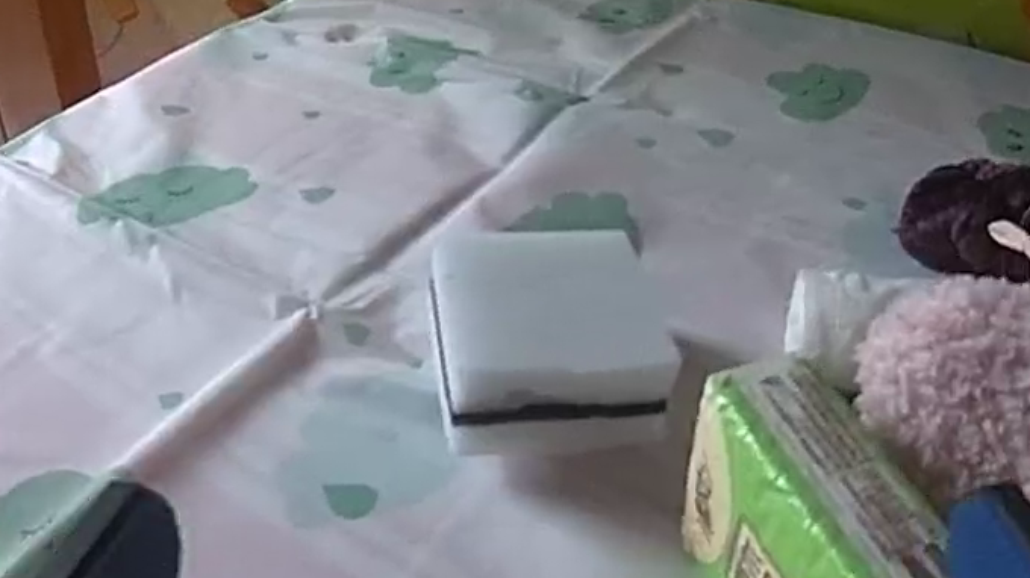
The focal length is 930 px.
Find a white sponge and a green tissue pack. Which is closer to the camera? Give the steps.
White sponge: pixel (550, 321), depth ≈ 22.1 cm
Green tissue pack: pixel (811, 569), depth ≈ 15.0 cm
Depths: 15.0 < 22.1
Closer to the camera: green tissue pack
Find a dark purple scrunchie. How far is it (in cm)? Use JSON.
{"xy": [965, 214], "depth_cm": 27.3}
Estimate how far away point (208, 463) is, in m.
0.22
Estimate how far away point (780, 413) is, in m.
0.17
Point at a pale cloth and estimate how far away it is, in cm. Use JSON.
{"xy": [164, 404], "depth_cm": 23.5}
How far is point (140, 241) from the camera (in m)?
0.30
